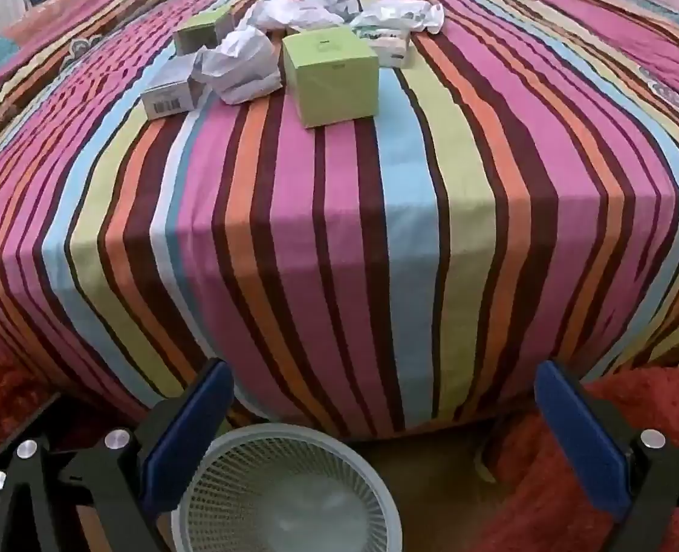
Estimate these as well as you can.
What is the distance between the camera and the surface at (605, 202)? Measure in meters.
0.201
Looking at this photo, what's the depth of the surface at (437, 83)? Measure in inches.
10.9
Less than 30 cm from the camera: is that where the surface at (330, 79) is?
yes
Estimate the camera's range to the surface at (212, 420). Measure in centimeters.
9.5
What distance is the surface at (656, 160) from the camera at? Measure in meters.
0.209
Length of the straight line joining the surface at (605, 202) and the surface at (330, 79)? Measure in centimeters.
20.3
